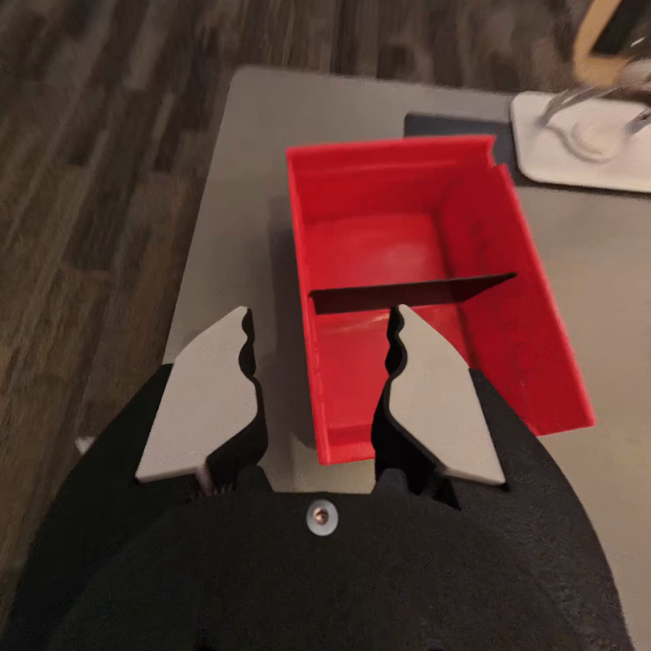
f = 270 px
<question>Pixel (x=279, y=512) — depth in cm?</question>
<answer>5.0 centimeters</answer>
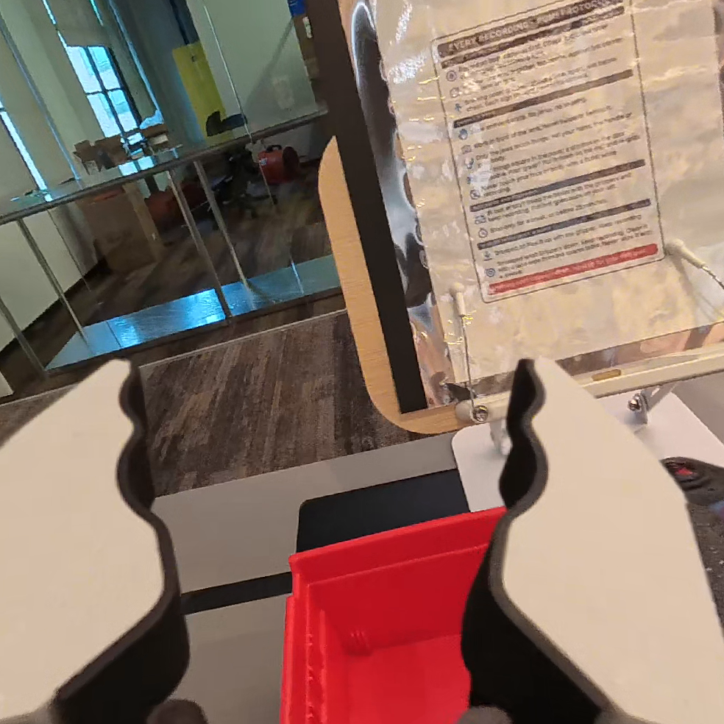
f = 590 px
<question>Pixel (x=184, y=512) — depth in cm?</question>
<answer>64.6 centimeters</answer>
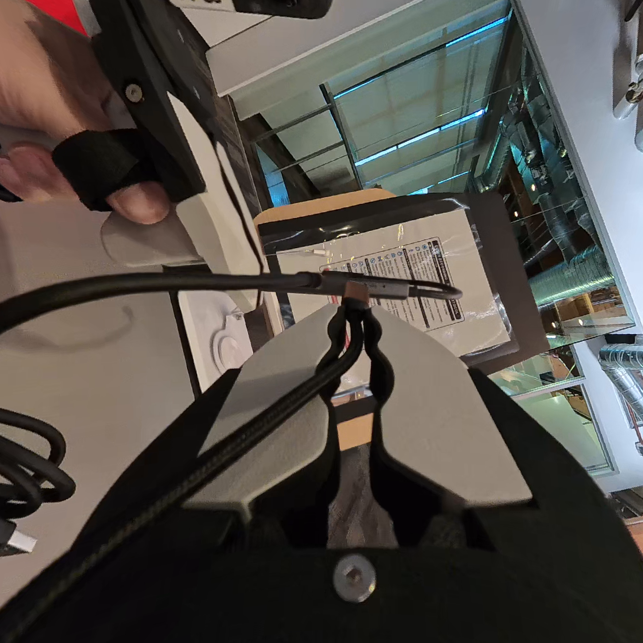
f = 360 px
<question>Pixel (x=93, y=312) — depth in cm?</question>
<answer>39.8 centimeters</answer>
